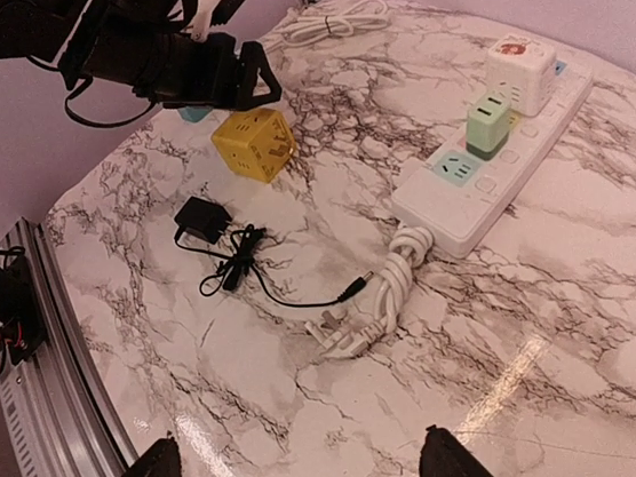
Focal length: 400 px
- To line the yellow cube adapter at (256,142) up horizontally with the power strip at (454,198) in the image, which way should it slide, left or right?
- right
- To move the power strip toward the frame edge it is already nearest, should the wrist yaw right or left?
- left
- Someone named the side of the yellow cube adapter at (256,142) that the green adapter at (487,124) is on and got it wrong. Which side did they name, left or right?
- left
